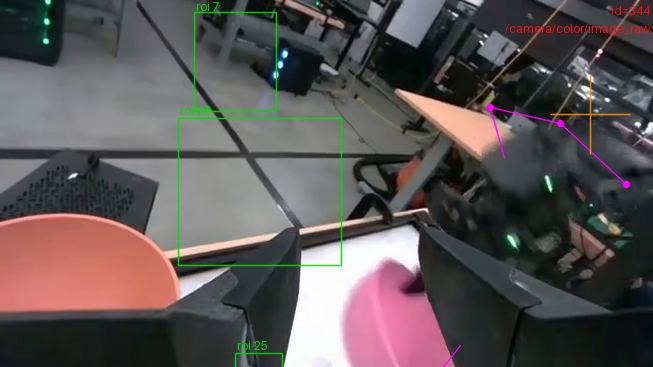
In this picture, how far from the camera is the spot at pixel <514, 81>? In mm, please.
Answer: approximately 3943 millimeters
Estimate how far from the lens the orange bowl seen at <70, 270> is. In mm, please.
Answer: approximately 255 millimeters
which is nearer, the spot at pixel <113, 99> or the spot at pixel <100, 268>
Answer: the spot at pixel <100, 268>
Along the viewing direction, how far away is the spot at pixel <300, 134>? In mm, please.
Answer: approximately 3092 millimeters
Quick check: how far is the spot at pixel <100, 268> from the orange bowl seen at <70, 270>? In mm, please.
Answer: approximately 19 millimeters
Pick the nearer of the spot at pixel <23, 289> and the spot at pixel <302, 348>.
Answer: the spot at pixel <23, 289>
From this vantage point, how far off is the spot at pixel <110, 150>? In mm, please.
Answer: approximately 1729 millimeters
